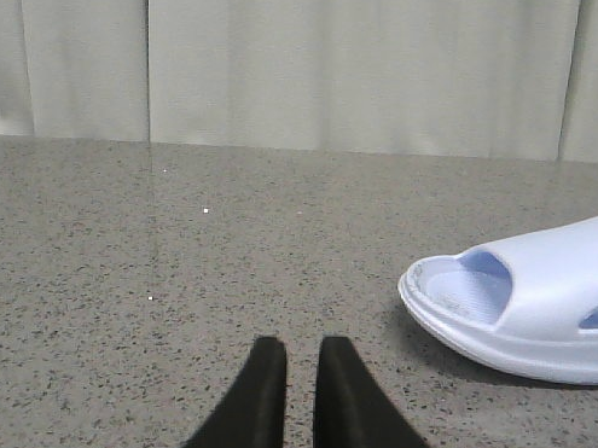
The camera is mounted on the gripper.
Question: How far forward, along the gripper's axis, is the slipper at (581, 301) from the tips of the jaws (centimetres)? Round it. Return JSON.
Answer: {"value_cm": 14}

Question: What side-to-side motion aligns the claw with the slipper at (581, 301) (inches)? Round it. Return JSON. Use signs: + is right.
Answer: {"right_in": 5}

